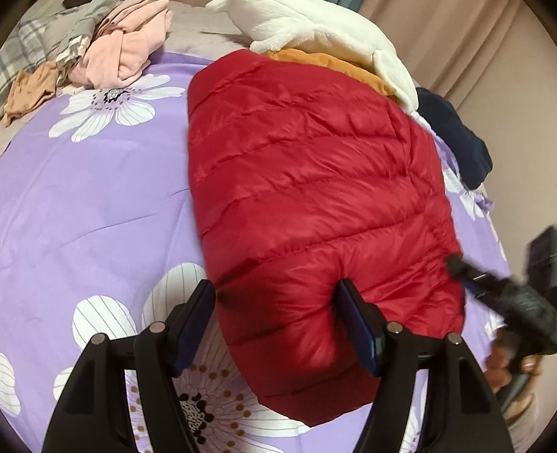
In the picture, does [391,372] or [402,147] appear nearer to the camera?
[391,372]

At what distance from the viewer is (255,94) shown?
14.6cm

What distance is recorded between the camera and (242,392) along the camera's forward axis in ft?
0.446

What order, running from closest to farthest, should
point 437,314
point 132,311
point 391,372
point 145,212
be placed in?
point 391,372
point 437,314
point 132,311
point 145,212

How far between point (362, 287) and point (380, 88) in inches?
18.07

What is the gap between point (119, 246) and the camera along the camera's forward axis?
0.542 ft

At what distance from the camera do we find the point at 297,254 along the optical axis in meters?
0.110

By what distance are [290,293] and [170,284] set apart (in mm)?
115

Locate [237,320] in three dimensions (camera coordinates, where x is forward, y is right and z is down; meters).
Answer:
(0.117, -0.023, 0.053)

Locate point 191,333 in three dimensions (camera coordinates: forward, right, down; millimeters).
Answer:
(77, -35, 43)

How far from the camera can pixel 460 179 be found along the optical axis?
1.548 ft

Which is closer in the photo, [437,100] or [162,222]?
[162,222]

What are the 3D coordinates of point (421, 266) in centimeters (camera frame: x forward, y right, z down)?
(13.2, 10.1, 2.8)

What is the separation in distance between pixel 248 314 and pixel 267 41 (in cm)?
43.1

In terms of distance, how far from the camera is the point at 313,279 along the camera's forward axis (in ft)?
0.351

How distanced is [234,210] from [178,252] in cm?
9.4

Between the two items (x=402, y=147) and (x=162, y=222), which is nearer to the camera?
(x=402, y=147)

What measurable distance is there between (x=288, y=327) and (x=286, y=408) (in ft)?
0.192

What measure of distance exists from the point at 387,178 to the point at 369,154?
0.82 inches

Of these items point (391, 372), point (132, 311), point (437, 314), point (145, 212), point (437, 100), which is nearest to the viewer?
point (391, 372)

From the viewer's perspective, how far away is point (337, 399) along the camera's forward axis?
88 mm

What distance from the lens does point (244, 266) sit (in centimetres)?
11.5

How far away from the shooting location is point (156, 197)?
205 millimetres
